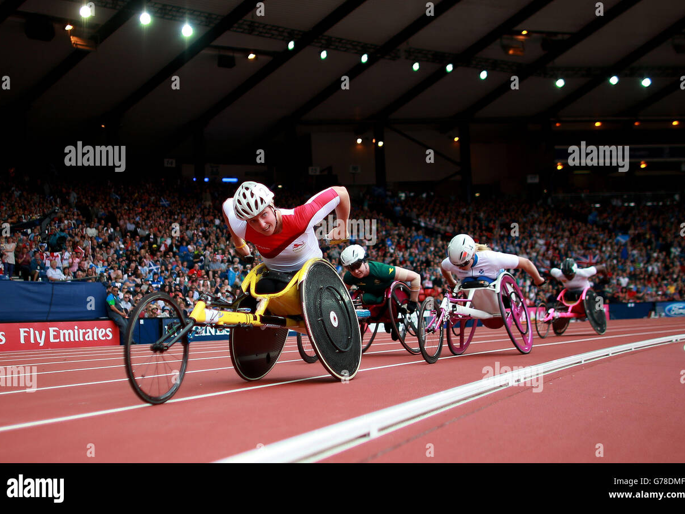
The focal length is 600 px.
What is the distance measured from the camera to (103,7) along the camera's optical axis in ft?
56.0

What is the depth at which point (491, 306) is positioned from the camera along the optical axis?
7.70 m

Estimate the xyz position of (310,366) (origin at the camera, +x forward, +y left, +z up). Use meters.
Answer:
(6.81, 0.36, -1.25)

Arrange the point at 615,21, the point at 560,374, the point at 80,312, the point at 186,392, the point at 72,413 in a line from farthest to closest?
the point at 615,21 > the point at 80,312 > the point at 560,374 > the point at 186,392 > the point at 72,413

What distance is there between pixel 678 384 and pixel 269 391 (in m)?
3.33

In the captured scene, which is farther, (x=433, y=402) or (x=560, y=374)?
(x=560, y=374)

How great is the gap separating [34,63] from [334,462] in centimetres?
2113

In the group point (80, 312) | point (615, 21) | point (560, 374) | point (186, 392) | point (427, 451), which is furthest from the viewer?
point (615, 21)

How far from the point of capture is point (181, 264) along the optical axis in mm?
16855

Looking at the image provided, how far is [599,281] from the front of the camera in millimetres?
24190

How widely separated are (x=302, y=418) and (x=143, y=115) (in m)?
23.7

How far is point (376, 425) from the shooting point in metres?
3.06

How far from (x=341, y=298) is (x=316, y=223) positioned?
2.39 ft

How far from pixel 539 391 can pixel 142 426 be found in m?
2.80

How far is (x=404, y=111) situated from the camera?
2933 cm

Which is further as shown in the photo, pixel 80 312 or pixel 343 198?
pixel 80 312

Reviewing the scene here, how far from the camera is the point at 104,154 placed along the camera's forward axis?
25.6 m

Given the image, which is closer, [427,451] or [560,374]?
[427,451]

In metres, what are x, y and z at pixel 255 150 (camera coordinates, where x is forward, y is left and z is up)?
(30.43, 4.46, 5.45)

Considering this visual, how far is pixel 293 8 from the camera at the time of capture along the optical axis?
1959 cm

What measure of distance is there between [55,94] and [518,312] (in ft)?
65.1

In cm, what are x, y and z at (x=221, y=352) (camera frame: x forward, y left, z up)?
(975, 198, -156)

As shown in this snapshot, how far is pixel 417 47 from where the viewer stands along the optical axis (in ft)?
77.8
